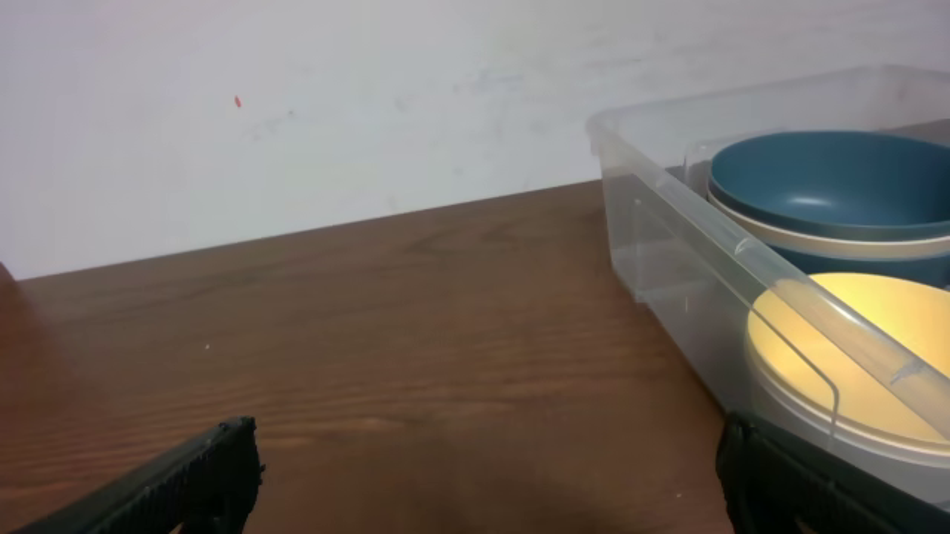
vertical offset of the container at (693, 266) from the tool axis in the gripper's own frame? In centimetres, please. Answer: In gripper coordinates, the vertical correction needed to align with the container at (693, 266) is 4.5 cm down.
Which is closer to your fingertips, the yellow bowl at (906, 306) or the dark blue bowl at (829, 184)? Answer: The answer is the yellow bowl.
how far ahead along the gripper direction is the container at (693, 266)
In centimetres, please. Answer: 17.2 cm ahead.
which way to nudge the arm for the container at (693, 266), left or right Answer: Pretty sure it's right.
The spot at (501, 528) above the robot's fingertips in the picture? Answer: No.
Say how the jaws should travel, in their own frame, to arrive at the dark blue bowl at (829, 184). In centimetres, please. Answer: Move the gripper 29.0 cm to the right, 4.0 cm down and 31.6 cm forward.
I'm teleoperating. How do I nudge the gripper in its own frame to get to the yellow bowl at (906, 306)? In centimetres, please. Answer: The fingertips will meet the yellow bowl at (906, 306) after a gripper-frame move of 23.1 cm to the right, 6.0 cm down and 15.2 cm forward.
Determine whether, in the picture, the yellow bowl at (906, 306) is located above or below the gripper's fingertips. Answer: The yellow bowl at (906, 306) appears above the gripper's fingertips in the picture.
